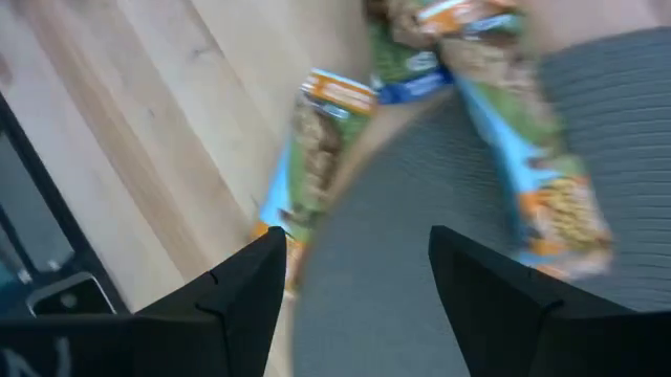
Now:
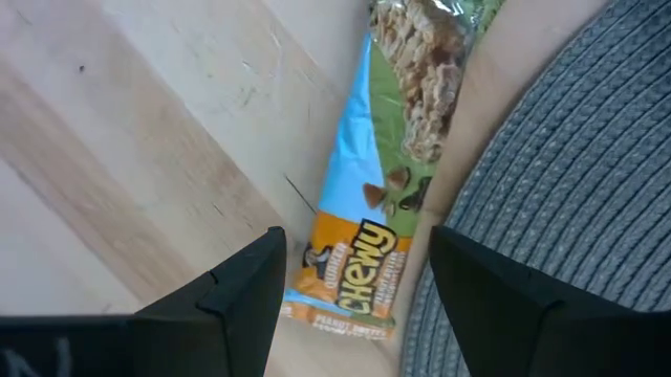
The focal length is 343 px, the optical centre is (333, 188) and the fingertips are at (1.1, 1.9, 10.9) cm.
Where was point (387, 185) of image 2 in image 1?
[290, 209]
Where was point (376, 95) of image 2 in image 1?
[291, 163]
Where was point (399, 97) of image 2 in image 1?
[301, 166]
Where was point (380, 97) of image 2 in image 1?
[292, 163]
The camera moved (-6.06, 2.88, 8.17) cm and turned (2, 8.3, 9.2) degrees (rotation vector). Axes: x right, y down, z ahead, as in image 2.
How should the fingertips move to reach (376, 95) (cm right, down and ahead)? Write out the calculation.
Same point in image 1: (291, 163)
Lens distortion: small
With the camera's turn undone = (291, 163) rotated by (-2, -8.3, -9.2) degrees = (237, 186)
Disparity in x = 237 - 376 = -139 px
Pixels from centre = 237 - 333 = -96 px
Depth = (focal length · move right - pixels from centre · move ahead) / disparity = (343 · (-6.06) - (-96) · 8.17) / (-139) = (-2078.58 - (-784.32)) / (-139) = -1294.26 / (-139) = 9.3 cm
Right of the camera = (x - centre x) · depth / focal length = (376 - 333) · 9.3 / 343 = 1.2 cm
Down from the camera = (y - centre y) · depth / focal length = (95 - 188) · 9.3 / 343 = -2.5 cm
From the fingertips = (right, down, depth) - fingertips = (1.2, -2.5, 9.3) - (1.1, 1.9, 10.9) = (0.1, -4.4, -1.6) cm
If I closed now, would that point be between the fingertips? no
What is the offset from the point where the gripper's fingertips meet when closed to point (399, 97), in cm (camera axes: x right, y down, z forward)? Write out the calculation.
Same point in image 1: (301, 166)
Lens distortion: small
With the camera's turn undone = (301, 166) rotated by (-2, -8.3, -9.2) degrees = (248, 187)
Disparity in x = 248 - 399 = -151 px
Pixels from centre = 248 - 333 = -85 px
Depth = (focal length · move right - pixels from centre · move ahead) / disparity = (343 · (-6.06) - (-85) · 8.17) / (-151) = (-2078.58 - (-694.45)) / (-151) = -1384.13 / (-151) = 9.2 cm
Right of the camera = (x - centre x) · depth / focal length = (399 - 333) · 9.2 / 343 = 1.8 cm
Down from the camera = (y - centre y) · depth / focal length = (97 - 188) · 9.2 / 343 = -2.4 cm
From the fingertips = (right, down, depth) - fingertips = (1.8, -2.4, 9.2) - (1.1, 1.9, 10.9) = (0.7, -4.3, -1.7) cm
If I closed now, would that point be between the fingertips? no
